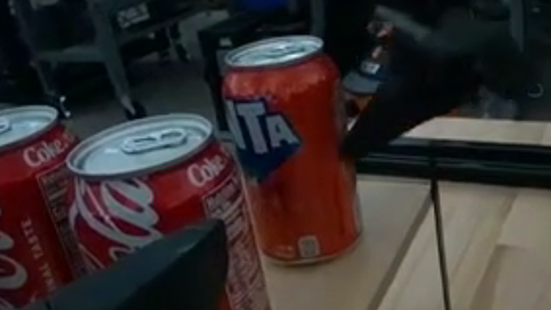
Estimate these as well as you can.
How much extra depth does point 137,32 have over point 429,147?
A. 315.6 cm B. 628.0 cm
A. 315.6 cm
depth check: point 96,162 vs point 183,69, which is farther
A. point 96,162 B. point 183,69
B. point 183,69
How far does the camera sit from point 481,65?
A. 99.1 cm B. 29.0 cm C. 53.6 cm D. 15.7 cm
B. 29.0 cm
